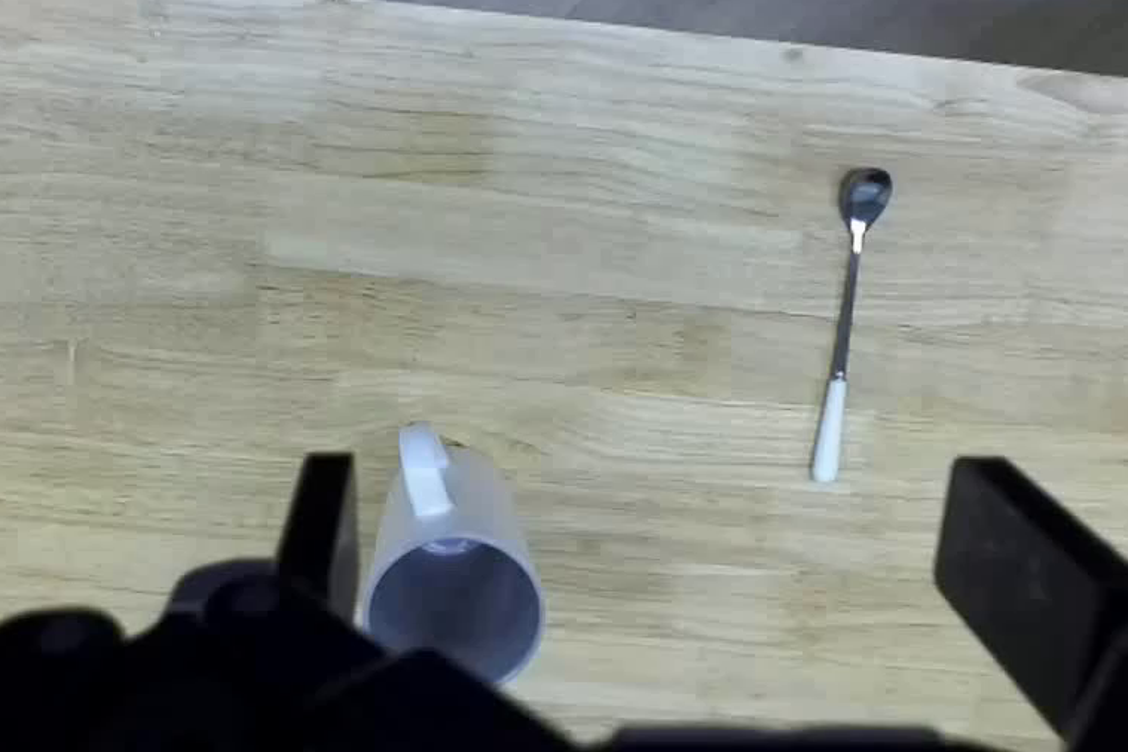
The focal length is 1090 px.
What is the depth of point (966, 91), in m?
0.558
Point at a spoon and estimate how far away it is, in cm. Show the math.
Pixel: (865, 185)
Endpoints: (811, 476), (870, 168)
Size in pixels = √((870 - 811)² + (476 - 168)²) = 314 px
Actual size ≈ 17.3 cm
Depth = focal length × actual size / size in pixels = 1090 × 17.3 / 314 = 60.1 cm
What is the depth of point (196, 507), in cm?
62.1
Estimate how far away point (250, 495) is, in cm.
61.9
